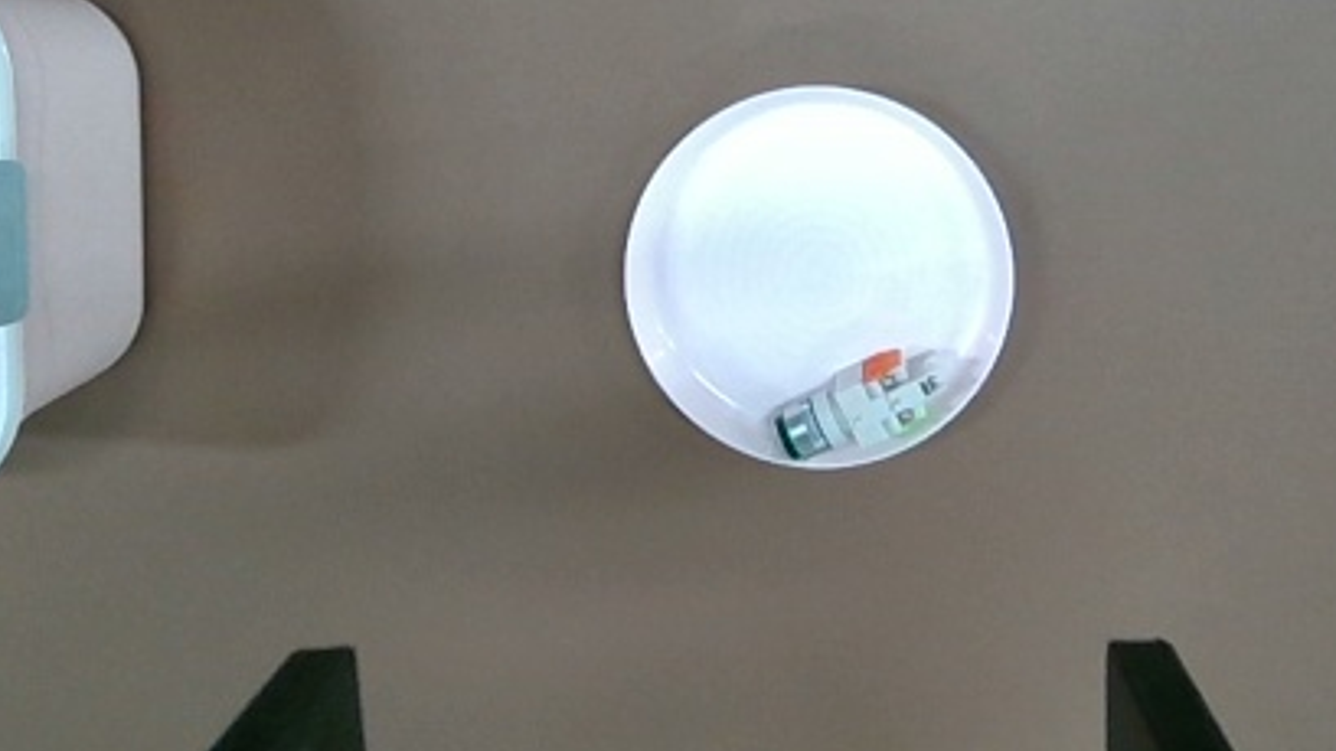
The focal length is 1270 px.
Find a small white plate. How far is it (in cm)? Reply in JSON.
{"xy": [814, 230], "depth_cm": 60.3}
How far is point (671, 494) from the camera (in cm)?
63.7
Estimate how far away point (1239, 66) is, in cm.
58.9
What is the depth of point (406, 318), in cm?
63.3
